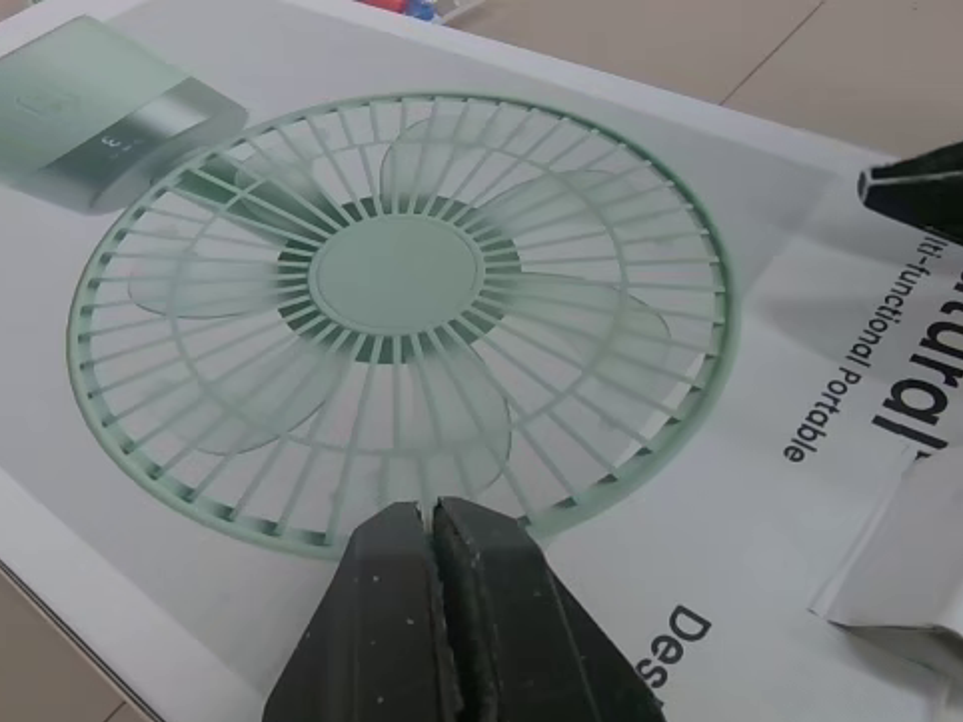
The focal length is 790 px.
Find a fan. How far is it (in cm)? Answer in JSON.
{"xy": [422, 299], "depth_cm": 13.3}
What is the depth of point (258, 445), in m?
0.118
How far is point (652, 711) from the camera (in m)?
0.070
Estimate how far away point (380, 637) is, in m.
0.070
